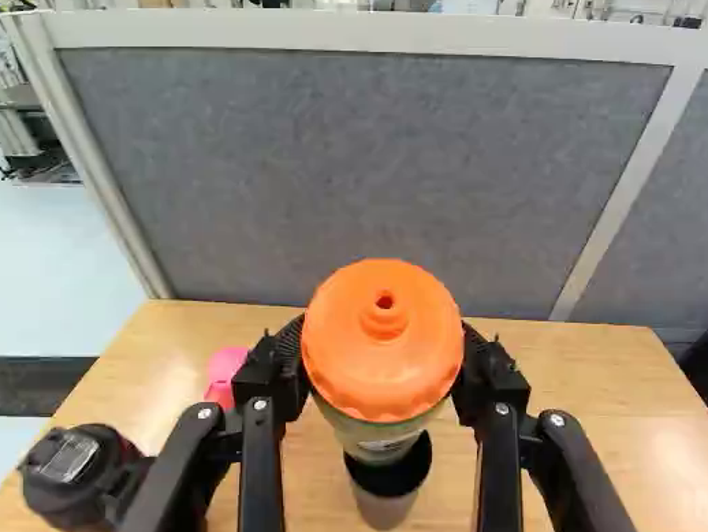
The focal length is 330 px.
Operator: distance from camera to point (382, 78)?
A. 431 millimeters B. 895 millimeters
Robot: A
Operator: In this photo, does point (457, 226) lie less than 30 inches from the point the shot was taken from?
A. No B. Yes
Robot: B
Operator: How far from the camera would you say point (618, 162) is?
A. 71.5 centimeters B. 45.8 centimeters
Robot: B
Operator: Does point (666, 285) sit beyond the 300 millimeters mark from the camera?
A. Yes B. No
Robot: A
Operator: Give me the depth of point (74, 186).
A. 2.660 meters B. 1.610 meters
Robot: A
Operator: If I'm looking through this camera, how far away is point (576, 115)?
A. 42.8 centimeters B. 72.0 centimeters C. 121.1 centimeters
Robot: A
